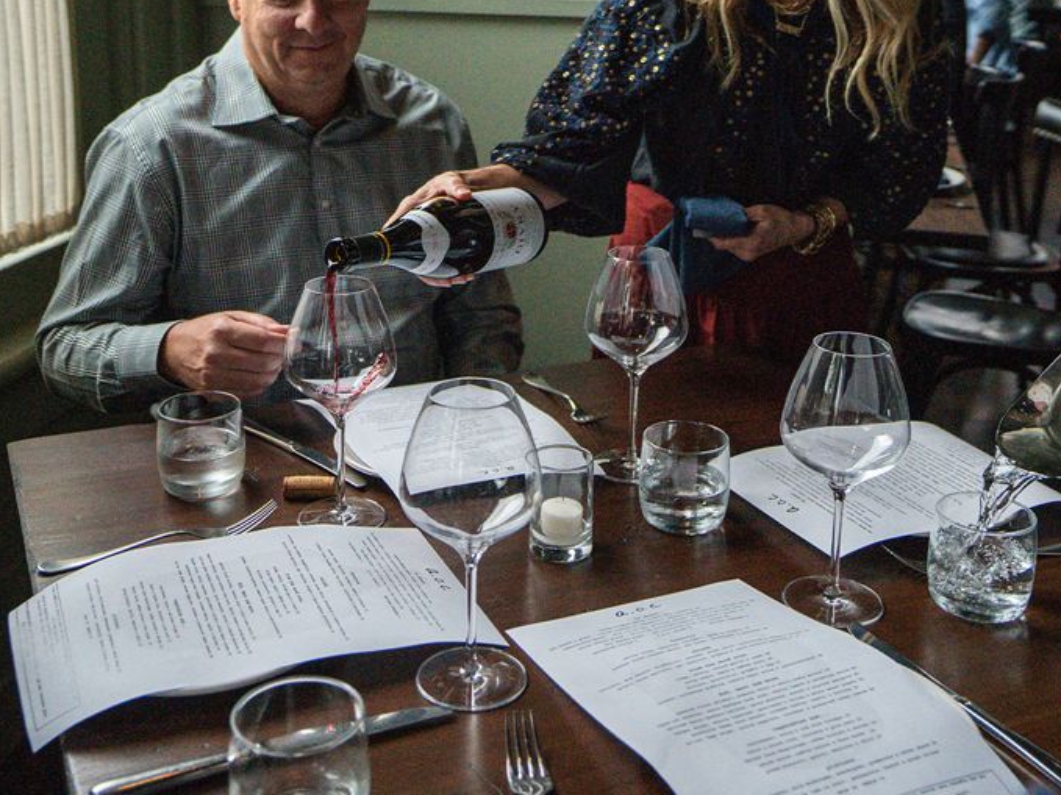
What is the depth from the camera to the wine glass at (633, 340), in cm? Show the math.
Edges: (632, 246), (632, 482)
Actual span across the view ≈ 25.9 cm
Apparent span = 482 − 246 = 236 px
Focal length ≈ 1240 px
Distance = focal length × actual span ÷ apparent span = 1240 × 25.9 ÷ 236 = 136.1 cm
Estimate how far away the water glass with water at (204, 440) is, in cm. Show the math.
Edges: (199, 391), (199, 503)
Actual span across the view ≈ 11.6 cm
Apparent span = 503 − 391 = 112 px
Distance = focal length × actual span ÷ apparent span = 1240 × 11.6 ÷ 112 = 128.4 cm
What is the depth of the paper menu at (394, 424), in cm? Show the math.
Edges: (347, 460), (541, 410)
Actual span across the view ≈ 23.2 cm
Apparent span = √((541 − 347)² + (460 − 410)²) = 200 px
Distance = focal length × actual span ÷ apparent span = 1240 × 23.2 ÷ 200 = 143.8 cm
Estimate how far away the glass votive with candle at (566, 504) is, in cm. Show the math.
Edges: (565, 444), (562, 565)
Actual span across the view ≈ 11.3 cm
Apparent span = √((565 − 562)² + (565 − 444)²) = 121 px
Distance = focal length × actual span ÷ apparent span = 1240 × 11.3 ÷ 121 = 115.8 cm
